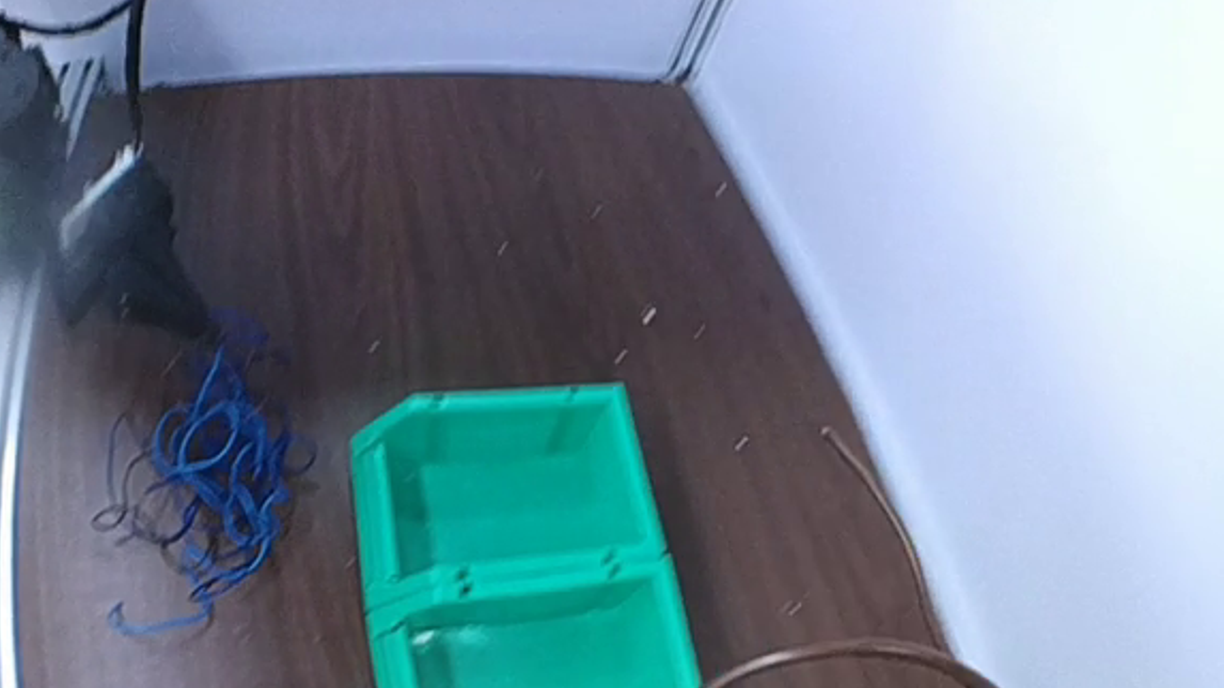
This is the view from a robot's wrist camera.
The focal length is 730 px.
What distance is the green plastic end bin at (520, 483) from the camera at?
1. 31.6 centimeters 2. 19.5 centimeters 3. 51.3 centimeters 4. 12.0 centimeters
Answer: 3.
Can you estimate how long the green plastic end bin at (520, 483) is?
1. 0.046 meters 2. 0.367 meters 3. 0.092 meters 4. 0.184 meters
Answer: 4.
